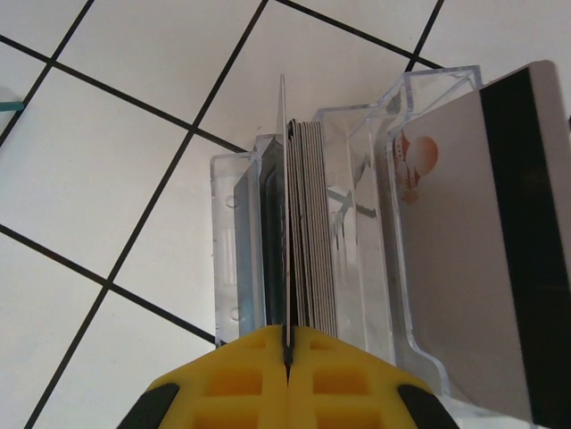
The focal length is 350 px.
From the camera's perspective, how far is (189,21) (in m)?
0.218

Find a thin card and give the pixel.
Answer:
(285,224)

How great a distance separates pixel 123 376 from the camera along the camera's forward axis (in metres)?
0.186

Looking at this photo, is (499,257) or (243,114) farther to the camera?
(243,114)

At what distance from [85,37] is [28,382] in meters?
0.202

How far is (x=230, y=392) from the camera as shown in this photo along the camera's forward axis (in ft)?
0.235

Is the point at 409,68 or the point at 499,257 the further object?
the point at 409,68

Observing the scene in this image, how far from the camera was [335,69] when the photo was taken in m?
0.213

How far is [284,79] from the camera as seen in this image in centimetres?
21.1

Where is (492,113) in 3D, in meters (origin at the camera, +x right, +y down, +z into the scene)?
(0.055, -0.027, 0.093)

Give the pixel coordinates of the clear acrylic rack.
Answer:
(357, 224)

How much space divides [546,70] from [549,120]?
0.012m

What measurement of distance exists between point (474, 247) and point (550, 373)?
33 millimetres

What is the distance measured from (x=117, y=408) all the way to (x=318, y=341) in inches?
6.20

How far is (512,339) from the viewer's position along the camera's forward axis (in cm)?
8.7

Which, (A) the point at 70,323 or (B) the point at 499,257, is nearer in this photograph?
(B) the point at 499,257

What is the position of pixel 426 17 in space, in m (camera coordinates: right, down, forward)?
(0.089, -0.124, 0.218)

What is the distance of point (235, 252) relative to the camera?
19.5 centimetres

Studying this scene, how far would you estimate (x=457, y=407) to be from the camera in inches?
3.88
